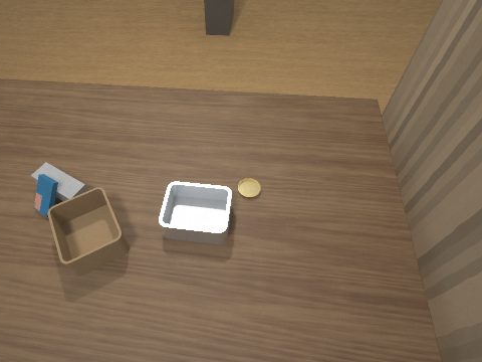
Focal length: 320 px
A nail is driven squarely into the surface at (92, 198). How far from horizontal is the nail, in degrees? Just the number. 0
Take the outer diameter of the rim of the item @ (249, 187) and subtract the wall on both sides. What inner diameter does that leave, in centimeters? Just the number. 5.3
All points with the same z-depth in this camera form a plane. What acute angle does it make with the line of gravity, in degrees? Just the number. 54
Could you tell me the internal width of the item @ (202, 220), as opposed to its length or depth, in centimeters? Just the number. 10.2
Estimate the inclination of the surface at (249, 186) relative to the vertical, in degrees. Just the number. 89
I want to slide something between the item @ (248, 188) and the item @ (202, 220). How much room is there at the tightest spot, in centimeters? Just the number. 3.2
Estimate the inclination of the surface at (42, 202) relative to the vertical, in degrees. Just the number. 40
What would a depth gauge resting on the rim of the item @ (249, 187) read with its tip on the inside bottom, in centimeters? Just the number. 0.7
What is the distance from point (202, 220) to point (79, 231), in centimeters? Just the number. 28.3
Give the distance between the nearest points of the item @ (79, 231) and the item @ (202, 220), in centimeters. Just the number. 7.8
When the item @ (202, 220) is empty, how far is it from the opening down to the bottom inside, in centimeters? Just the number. 4.8
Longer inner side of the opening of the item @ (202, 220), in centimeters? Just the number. 13.2
